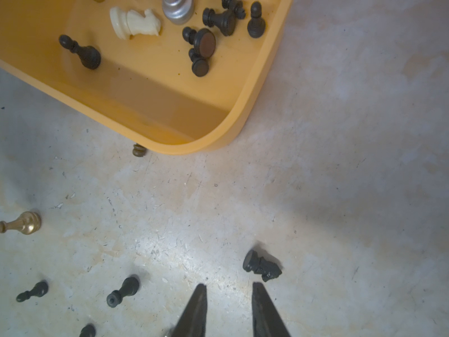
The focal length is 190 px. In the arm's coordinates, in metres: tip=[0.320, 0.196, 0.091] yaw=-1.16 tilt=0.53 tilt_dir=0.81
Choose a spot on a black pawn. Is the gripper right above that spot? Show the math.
Black pawn: pixel (90, 55)
Where the gripper would land: (250, 239)
Offset right in the picture ≈ -0.162 m
Offset up in the picture ≈ 0.167 m
Picture right, in the arm's axes = (cos(yaw), sin(yaw)) = (cos(-1.16), sin(-1.16)) = (0.399, -0.917)
Picture up, in the arm's axes = (-sin(yaw), cos(yaw)) = (0.917, 0.399)
Move = offset right × picture right + offset up × picture up = -0.162 × (0.399, -0.917) + 0.167 × (0.917, 0.399) = (0.089, 0.215) m
Target = tip + move = (0.320, 0.196) + (0.089, 0.215) = (0.409, 0.411) m
Distance to move = √(0.089² + 0.215²) = 0.233 m
Lined up (within 0.02 m)? 0.233 ≥ 0.02, so no
